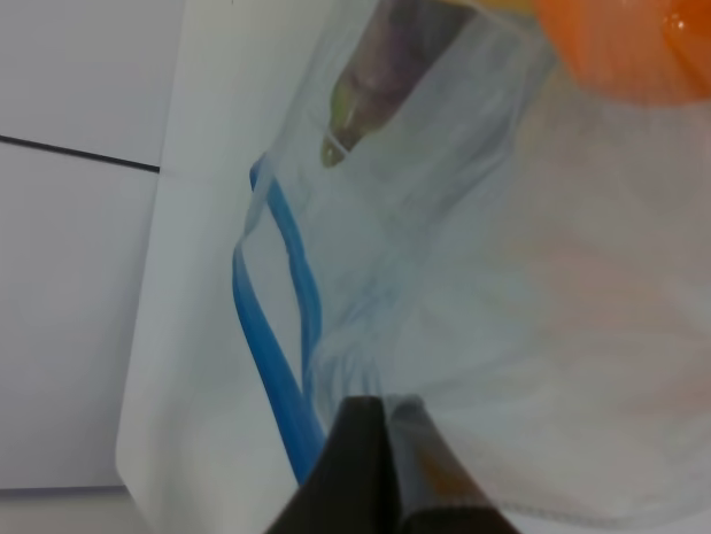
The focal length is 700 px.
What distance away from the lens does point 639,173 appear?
0.747ft

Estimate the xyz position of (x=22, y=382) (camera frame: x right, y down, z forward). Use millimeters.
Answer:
(-352, 123, 752)

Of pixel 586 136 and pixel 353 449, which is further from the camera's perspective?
pixel 586 136

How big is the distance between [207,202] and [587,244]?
0.40 meters

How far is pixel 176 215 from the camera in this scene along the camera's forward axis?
661mm

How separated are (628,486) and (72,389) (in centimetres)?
69.3

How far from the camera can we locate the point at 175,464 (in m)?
0.58

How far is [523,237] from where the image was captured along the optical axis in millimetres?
263

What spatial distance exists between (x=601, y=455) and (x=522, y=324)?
54 mm

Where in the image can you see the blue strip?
(273, 345)

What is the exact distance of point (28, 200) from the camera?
0.72 meters

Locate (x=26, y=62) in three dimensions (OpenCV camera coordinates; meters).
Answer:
(-0.318, -0.198, 0.688)

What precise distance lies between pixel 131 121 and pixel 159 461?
0.35 m

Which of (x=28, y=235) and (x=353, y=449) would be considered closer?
(x=353, y=449)

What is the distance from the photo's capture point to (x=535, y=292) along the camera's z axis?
255 mm

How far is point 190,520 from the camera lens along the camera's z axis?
1.780 feet

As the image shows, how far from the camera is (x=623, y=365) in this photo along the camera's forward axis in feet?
0.74

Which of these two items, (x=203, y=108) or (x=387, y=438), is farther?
(x=203, y=108)
